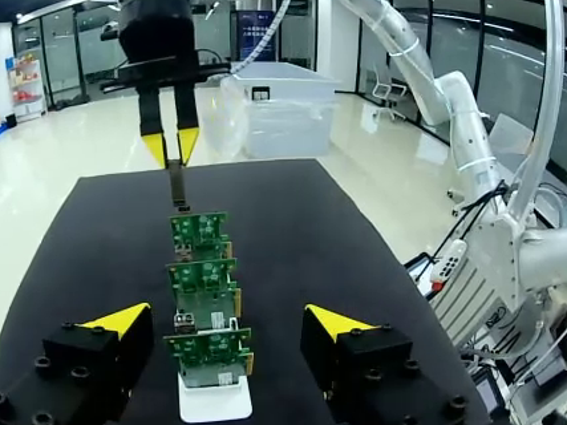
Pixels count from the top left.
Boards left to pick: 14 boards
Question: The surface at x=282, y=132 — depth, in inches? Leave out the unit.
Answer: 96

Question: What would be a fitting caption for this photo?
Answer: Robot grippers work around a row of electronic parts on a table in a bright indoor space.

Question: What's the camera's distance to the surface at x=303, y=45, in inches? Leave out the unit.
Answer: 193

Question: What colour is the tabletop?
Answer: Black or very dark grey

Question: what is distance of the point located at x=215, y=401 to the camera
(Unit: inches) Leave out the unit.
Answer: 10

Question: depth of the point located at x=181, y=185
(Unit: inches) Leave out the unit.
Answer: 11

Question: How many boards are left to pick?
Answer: There are 14 boards left to pick.

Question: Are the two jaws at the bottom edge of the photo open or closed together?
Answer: They are open, with a wide gap between them.

